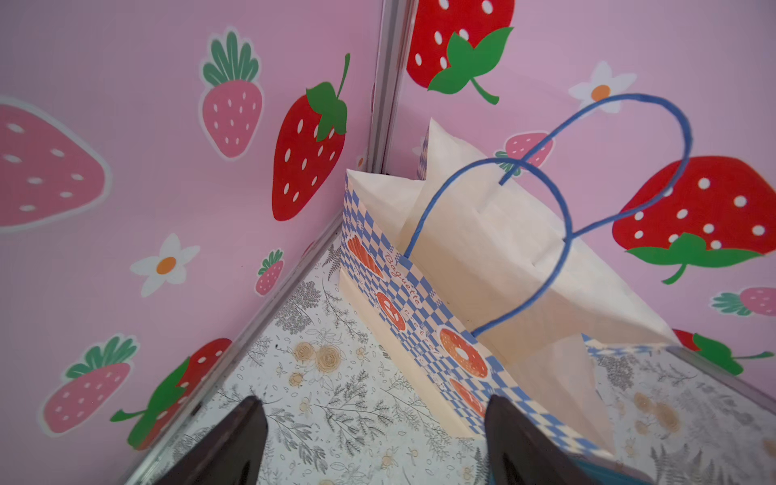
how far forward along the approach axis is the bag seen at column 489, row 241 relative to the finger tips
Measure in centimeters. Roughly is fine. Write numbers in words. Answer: twenty-one centimetres
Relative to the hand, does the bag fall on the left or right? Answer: right
